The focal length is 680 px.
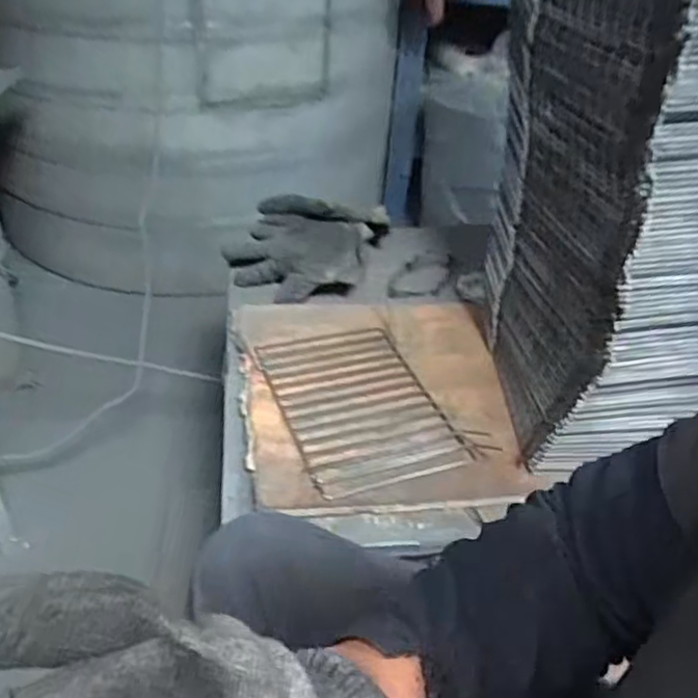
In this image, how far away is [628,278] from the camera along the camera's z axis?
0.66m

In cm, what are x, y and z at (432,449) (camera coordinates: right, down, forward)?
(9.7, 11.6, 78.9)

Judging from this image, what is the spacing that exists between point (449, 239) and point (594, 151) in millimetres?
497

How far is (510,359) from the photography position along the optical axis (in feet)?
2.81

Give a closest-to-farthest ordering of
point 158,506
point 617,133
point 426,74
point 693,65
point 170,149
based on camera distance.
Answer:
1. point 693,65
2. point 617,133
3. point 158,506
4. point 170,149
5. point 426,74

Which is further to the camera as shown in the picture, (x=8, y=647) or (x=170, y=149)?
(x=170, y=149)

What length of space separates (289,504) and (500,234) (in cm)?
44.3

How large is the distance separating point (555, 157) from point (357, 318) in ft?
1.19

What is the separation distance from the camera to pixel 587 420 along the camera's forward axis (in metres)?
0.74

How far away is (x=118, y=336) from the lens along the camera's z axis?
6.439 ft

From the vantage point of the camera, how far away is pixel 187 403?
4.664 ft

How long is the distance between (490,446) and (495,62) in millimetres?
2074

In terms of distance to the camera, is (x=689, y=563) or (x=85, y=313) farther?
(x=85, y=313)

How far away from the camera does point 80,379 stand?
1491 millimetres

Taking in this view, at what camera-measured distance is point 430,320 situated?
101.1cm

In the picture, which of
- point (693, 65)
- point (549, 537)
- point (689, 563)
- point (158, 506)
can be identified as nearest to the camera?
point (689, 563)

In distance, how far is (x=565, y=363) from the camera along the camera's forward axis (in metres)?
0.76

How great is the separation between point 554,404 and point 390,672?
1.598ft

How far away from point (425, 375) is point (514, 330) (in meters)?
0.13

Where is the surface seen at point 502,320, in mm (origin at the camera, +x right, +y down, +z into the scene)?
(198, -37, 883)

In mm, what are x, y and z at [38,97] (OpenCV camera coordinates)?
(-698, -567, 1536)

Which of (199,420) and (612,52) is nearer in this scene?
(612,52)

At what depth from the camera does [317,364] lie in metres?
0.89
